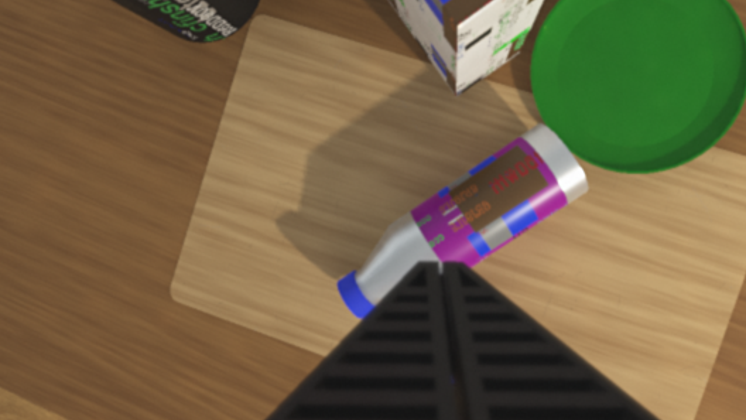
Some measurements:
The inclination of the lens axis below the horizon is 80°.
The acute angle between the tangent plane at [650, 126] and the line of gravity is 90°.
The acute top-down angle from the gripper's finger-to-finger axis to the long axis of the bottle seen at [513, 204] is 35°.
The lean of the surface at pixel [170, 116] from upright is 90°.
